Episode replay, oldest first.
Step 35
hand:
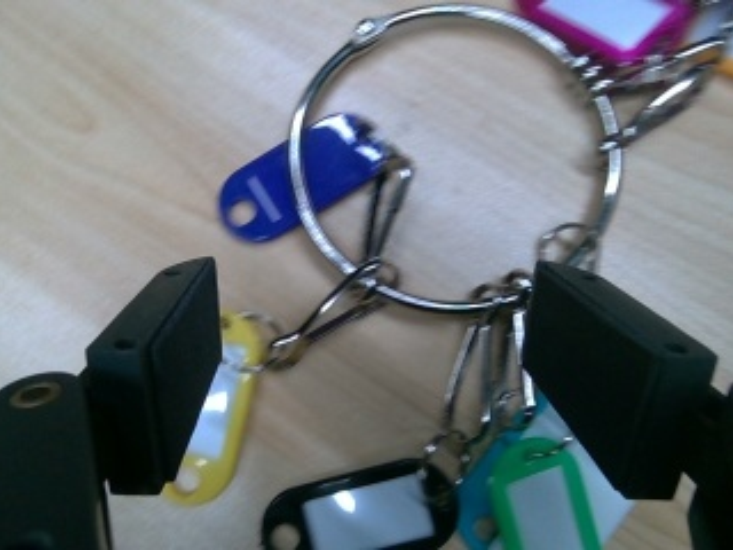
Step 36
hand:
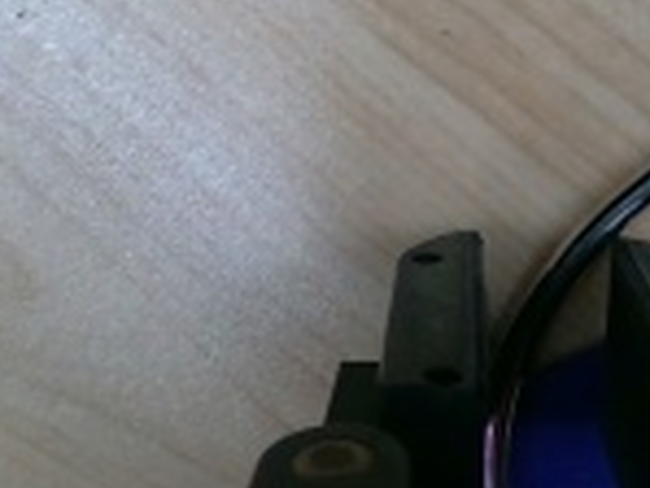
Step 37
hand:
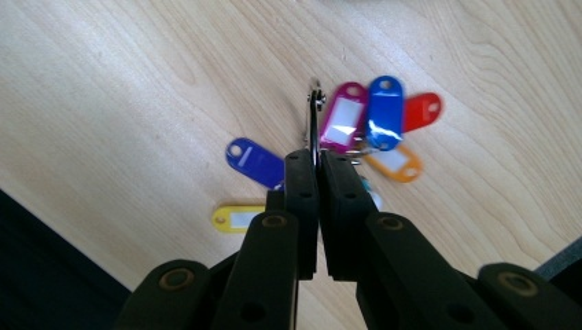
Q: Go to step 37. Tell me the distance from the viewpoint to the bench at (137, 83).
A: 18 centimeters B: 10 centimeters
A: A
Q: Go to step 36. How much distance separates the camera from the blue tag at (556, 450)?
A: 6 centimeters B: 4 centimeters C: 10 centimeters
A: C
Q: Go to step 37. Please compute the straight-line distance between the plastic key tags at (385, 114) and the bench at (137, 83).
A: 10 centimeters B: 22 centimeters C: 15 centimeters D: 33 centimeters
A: C
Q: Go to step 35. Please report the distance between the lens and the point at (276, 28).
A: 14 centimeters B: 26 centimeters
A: A
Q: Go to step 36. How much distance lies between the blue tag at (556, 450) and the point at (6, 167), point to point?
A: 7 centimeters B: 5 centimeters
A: A
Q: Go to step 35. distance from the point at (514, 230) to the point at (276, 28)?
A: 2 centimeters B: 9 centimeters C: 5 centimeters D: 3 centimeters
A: B
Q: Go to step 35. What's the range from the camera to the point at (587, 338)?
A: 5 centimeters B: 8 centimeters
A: B
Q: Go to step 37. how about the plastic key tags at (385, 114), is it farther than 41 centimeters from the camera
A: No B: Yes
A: A
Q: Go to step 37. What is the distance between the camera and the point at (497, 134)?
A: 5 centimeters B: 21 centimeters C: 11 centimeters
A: B
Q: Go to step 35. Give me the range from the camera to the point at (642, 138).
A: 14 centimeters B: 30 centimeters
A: A
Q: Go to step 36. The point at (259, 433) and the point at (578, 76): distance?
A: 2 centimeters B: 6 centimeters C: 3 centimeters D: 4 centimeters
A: B
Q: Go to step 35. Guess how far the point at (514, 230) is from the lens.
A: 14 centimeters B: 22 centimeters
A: A
